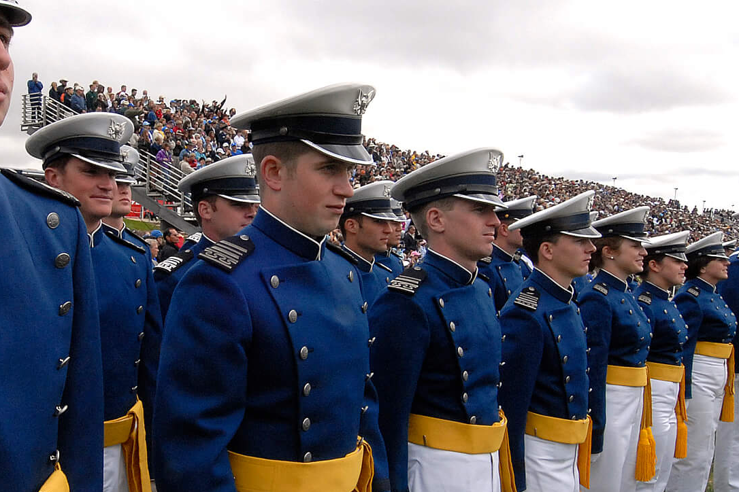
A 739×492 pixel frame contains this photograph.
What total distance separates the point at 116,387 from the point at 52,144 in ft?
4.73

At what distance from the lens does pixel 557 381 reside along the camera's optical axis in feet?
15.0

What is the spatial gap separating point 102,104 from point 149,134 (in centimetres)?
175

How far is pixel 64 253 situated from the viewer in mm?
1928

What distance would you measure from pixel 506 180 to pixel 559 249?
4296cm

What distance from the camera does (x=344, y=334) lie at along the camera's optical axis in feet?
8.87

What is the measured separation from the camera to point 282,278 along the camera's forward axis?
2613 mm

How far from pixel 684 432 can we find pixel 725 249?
2422mm

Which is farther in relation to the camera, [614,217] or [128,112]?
[128,112]

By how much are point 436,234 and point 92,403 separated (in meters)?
2.10

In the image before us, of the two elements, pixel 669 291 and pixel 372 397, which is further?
pixel 669 291

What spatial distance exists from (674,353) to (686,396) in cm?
115

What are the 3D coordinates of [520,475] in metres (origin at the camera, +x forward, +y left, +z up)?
(4.10, -0.80, -1.23)

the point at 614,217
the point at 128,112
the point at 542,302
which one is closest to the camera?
the point at 542,302

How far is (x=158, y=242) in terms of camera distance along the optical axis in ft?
54.6

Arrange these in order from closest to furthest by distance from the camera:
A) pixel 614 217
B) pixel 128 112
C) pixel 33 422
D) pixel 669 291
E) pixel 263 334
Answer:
pixel 33 422, pixel 263 334, pixel 614 217, pixel 669 291, pixel 128 112

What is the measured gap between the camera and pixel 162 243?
52.9 ft

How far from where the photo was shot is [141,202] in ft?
76.8

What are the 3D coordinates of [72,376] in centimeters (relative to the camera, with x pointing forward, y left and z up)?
(194, 78, -34)

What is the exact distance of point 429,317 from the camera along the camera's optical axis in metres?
3.54

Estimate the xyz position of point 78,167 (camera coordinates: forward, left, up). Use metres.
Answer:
(4.15, 1.60, 0.43)

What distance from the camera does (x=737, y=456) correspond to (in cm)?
852

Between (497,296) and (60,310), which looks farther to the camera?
(497,296)
